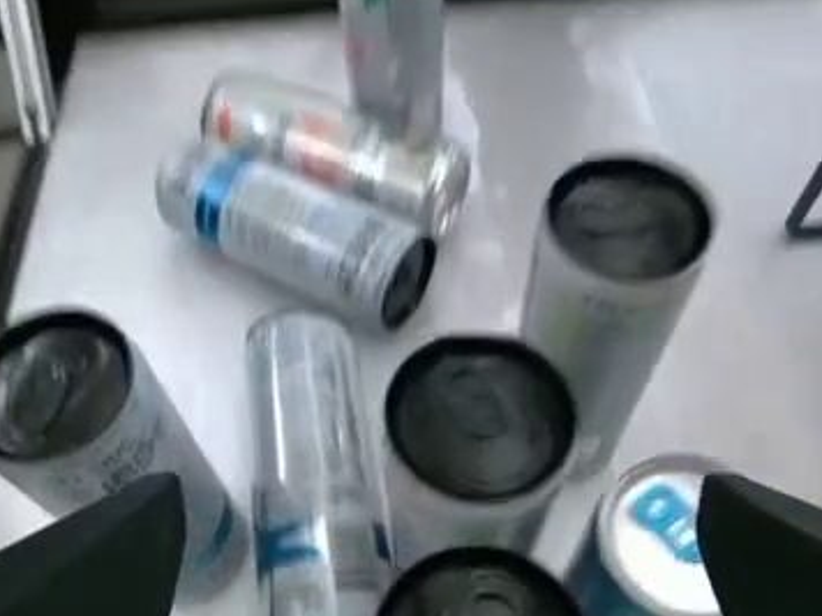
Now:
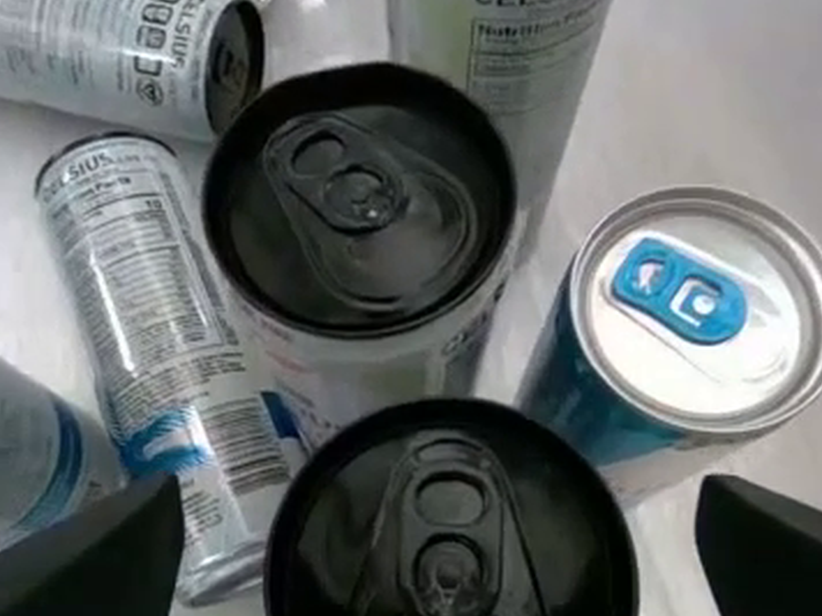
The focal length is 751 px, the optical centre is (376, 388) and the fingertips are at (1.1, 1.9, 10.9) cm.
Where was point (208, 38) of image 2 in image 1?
[397, 260]
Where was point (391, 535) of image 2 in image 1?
out of view
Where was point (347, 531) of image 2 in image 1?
out of view
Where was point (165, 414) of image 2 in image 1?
[300, 519]
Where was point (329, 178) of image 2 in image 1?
[467, 399]
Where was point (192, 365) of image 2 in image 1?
[329, 490]
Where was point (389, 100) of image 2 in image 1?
[512, 361]
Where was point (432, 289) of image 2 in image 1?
[512, 482]
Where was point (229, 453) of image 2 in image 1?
[340, 560]
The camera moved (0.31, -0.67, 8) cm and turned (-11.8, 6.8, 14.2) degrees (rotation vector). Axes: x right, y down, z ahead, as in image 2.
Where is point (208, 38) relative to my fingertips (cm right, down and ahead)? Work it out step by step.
Match in image 1: (397, 260)
Lens distortion: small
Without the rotation = (397, 260) rotated by (11.8, -6.8, -14.2) degrees = (253, 103)
Shift in y = 103 - 38 = 65 px
Pixels from centre = 103 - 388 = -285 px
Depth = (focal length * move down - pixels from centre * move ahead) / shift = (751 * (-0.67) - (-285) * 8) / 65 = (-503.17 - (-2280)) / 65 = 1776.83 / 65 = 27.3 cm
Right of the camera = (x - centre x) * depth / focal length = (208 - 376) * 27.3 / 751 = -6.1 cm
Down from the camera = (y - centre y) * depth / focal length = (38 - 388) * 27.3 / 751 = -12.7 cm
From the fingertips = (right, down, depth) - fingertips = (-6.1, -12.7, 27.3) - (1.1, 1.9, 10.9) = (-7.2, -14.6, 16.4) cm
Would closing now pinch that exact spot? no
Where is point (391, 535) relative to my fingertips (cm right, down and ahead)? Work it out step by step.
Match in image 1: out of view, so can't triangulate
Depth by eye ≈ 11.1 cm
Right of the camera = (x - centre x) * depth / focal length = (391 - 376) * 11.1 / 751 = 0.2 cm
Down from the camera = (y - centre y) * depth / focal length = (535 - 388) * 11.1 / 751 = 2.2 cm
From the fingertips = (right, down, depth) - fingertips = (0.2, 2.2, 11.1) - (1.1, 1.9, 10.9) = (-0.9, 0.3, 0.2) cm
Would closing now pinch that exact spot? yes
